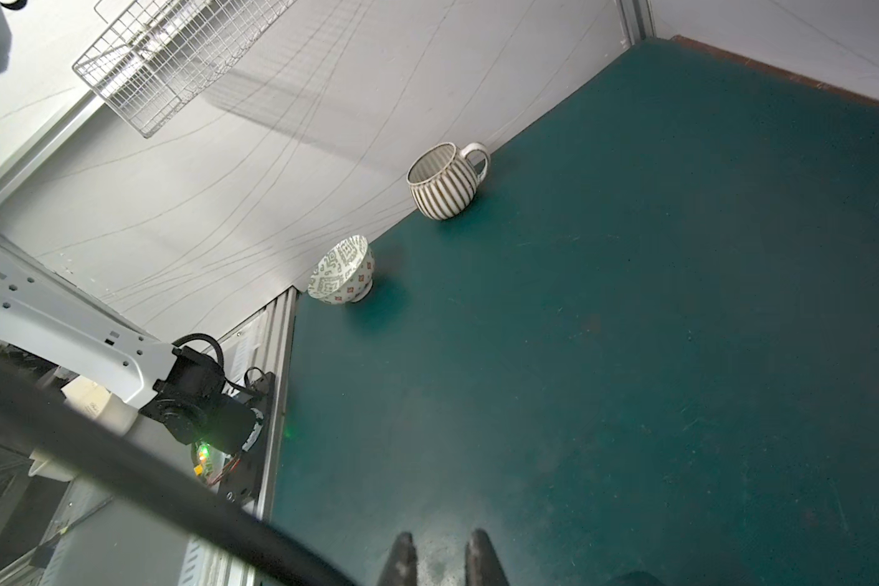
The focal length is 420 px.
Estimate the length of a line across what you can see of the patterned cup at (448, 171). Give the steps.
Actual size ≈ 11.0 cm
Edge pixels: (432, 148), (469, 203)
Apparent size = √((469 − 432)² + (203 − 148)²) = 66 px
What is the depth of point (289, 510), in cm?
48.7
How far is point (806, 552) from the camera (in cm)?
24.4
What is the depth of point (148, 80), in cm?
57.4
